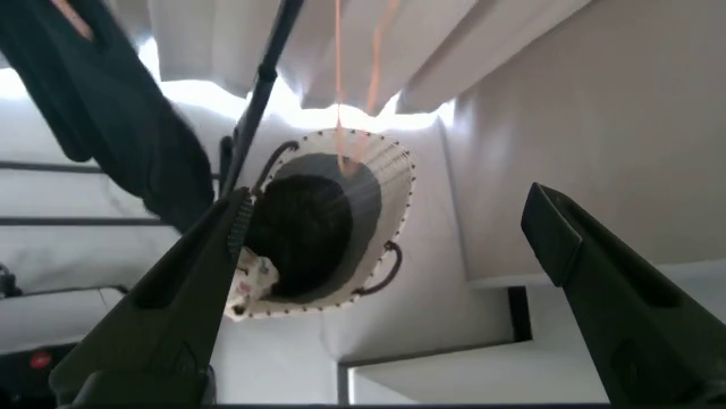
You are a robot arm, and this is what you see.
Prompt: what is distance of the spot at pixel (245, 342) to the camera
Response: about 1038 millimeters

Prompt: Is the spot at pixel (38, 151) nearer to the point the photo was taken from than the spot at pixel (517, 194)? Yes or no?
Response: yes

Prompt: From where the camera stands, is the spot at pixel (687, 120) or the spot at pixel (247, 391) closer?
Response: the spot at pixel (687, 120)

